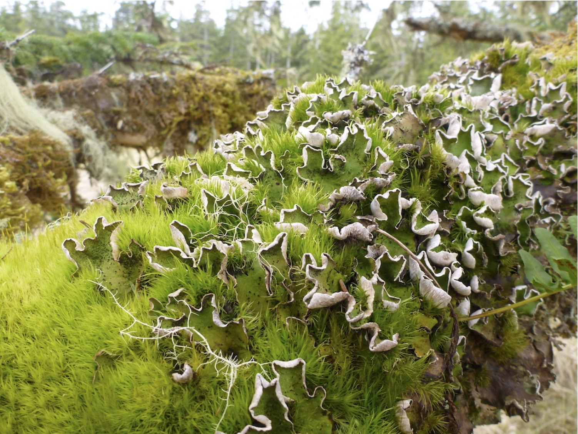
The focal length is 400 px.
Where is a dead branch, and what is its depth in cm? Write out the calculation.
Position in the image: (466, 29)
Edge pixels: (405, 21), (529, 36)
Size in the image = sqrt((529 - 405)^2 + (36 - 21)^2) = 125 px
Physical size: about 43.8 cm
Depth = focal length * physical size / size in the image = 400 * 43.8 / 125 = 140.2 cm
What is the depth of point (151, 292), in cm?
31.9
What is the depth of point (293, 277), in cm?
31.8
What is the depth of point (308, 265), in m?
0.300
